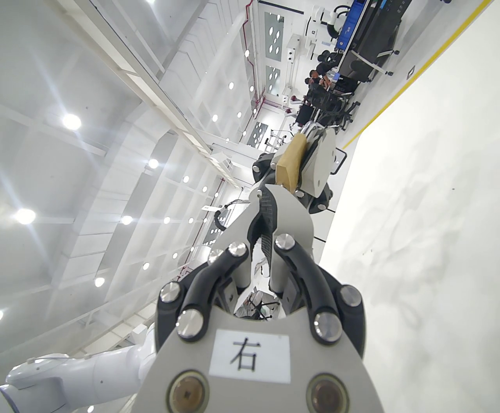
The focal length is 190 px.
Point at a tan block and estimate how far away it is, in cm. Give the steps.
Position in the image: (290, 164)
Edges: (278, 159), (300, 164)
Size in the image = sqrt((300 - 278)^2 + (164 - 159)^2) = 23 px
Actual size: about 1.7 cm
Distance = focal length * actual size / size in the image = 190 * 1.7 / 23 = 14.0 cm
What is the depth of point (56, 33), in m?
2.045
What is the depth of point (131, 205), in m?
3.810
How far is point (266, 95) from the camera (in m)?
6.038
